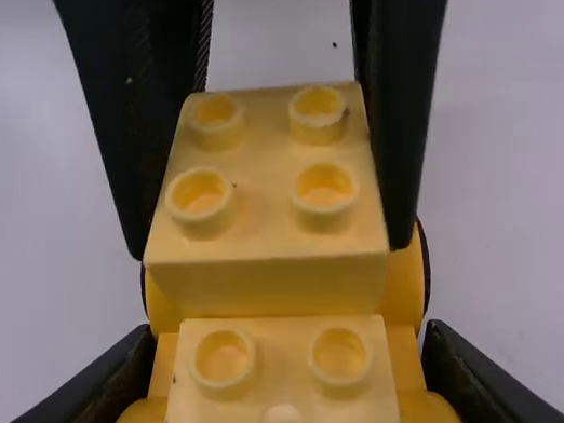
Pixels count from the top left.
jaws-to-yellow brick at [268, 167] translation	0.4 centimeters left; 4.7 centimeters up; 0.9 centimeters back.
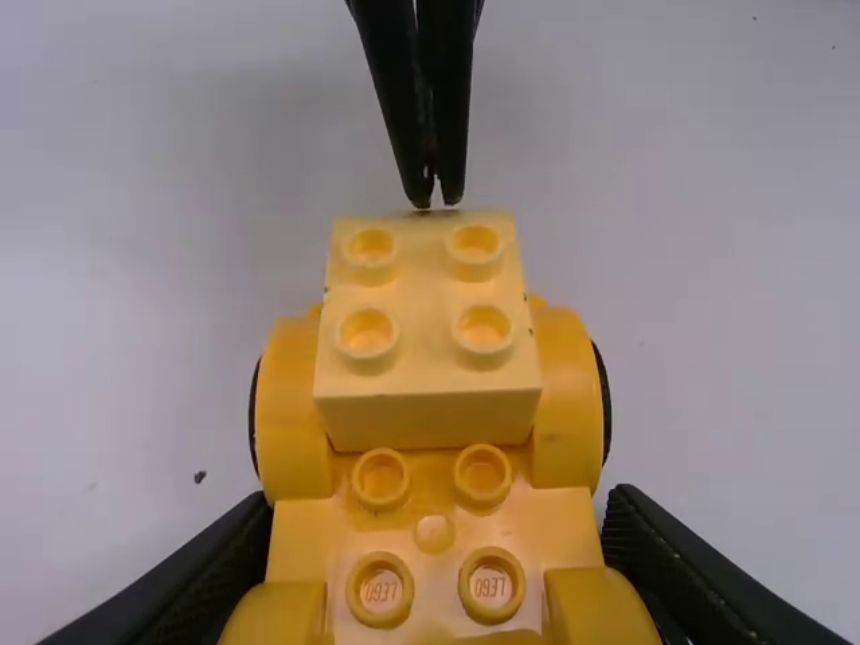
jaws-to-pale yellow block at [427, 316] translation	0.3 centimeters left; 3.8 centimeters up; 0.4 centimeters forward.
